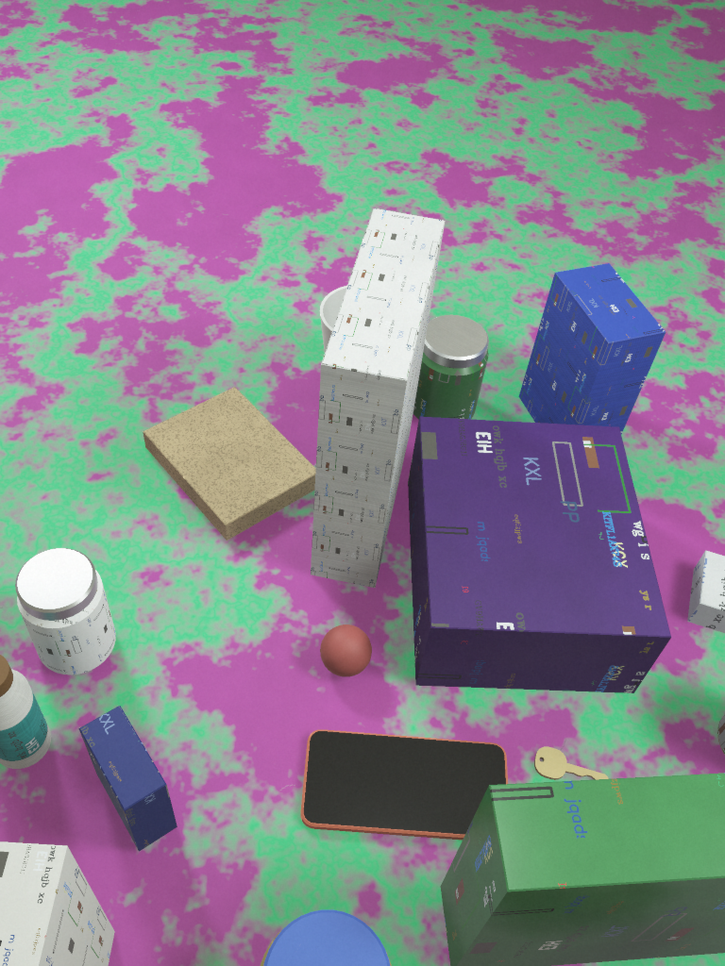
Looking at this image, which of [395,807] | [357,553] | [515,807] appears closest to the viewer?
[515,807]

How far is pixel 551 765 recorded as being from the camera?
0.710m

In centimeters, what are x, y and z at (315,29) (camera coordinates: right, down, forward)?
(-7.9, -76.5, 151.3)

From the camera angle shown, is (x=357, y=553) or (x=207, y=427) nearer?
(x=357, y=553)

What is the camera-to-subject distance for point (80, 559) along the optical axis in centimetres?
68.7

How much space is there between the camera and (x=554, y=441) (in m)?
0.809

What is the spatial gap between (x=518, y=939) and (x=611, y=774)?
7.79 inches

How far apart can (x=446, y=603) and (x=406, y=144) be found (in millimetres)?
842

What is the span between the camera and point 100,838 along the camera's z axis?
0.653 metres

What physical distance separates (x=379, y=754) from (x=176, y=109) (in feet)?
3.335

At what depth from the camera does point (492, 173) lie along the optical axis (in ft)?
4.154

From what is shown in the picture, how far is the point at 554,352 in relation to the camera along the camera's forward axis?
884 mm

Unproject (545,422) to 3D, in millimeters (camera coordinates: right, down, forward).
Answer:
(190, -63, 934)

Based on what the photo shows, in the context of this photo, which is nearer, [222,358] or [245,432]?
[245,432]

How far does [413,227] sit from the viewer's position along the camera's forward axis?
0.722 m

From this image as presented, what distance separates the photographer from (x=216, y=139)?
1.270 meters

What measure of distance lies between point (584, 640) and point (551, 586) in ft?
0.159

